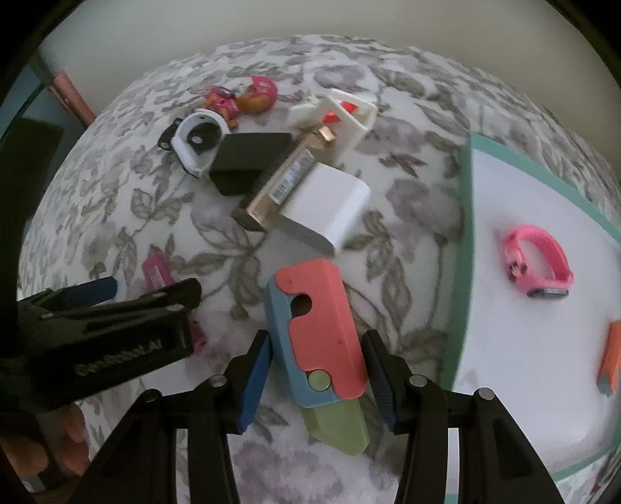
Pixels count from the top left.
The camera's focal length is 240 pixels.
Report the depth value at point (225, 361).
Answer: 12.8 centimeters.
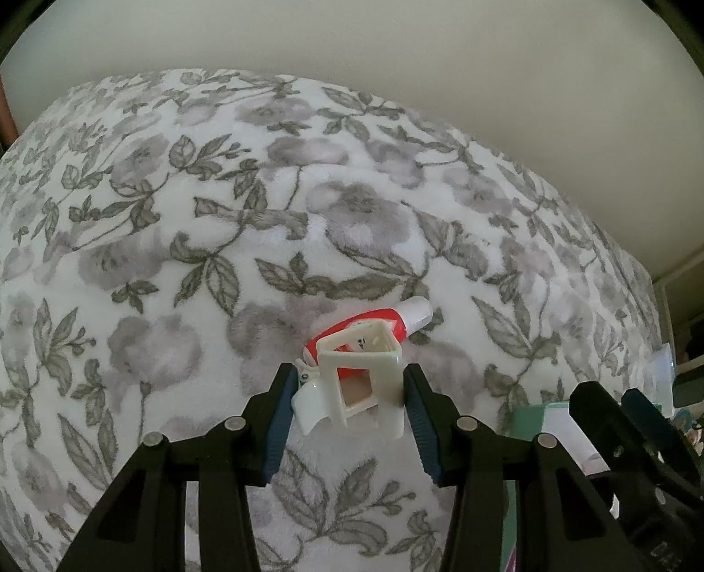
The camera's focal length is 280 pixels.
Report the depth value at point (320, 436).
Answer: 13.1 centimeters.
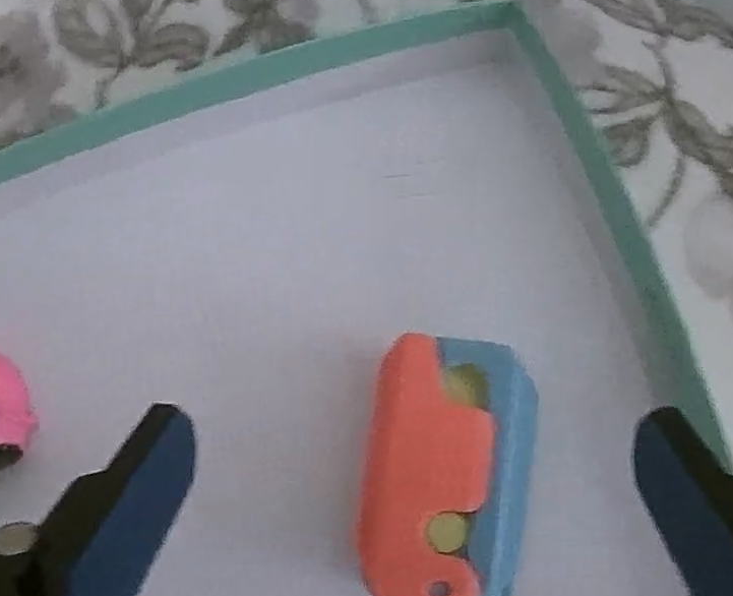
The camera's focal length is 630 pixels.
Report the depth value at point (493, 297).
Answer: 18.2 centimeters.
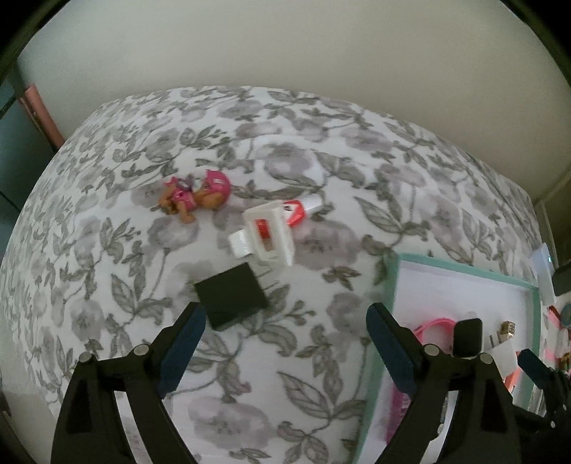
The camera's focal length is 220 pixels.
Report the depth value at point (134, 322).
Answer: 17.8 centimeters.
